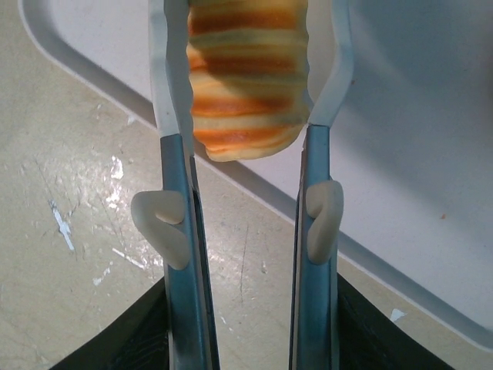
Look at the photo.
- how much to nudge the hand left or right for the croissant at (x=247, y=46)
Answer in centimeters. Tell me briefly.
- Estimate: 0.2 cm left.
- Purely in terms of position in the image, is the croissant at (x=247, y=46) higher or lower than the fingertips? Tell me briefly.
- The croissant at (x=247, y=46) is higher in the image.
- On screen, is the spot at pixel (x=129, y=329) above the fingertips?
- No.
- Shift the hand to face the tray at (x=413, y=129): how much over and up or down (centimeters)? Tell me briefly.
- I'd say 9.5 cm right and 2.0 cm up.
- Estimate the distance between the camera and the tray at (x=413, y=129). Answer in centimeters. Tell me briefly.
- It's roughly 17.6 cm from the lens.
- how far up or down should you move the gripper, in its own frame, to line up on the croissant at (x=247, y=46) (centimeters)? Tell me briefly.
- Approximately 6.6 cm up.
